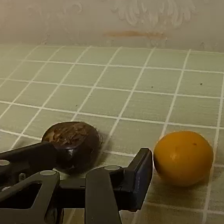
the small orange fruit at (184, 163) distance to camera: 15.0 centimeters
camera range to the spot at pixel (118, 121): 22.6 centimeters
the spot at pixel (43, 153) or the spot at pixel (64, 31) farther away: the spot at pixel (64, 31)
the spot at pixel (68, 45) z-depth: 34.3 centimeters
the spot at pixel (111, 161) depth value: 19.7 centimeters
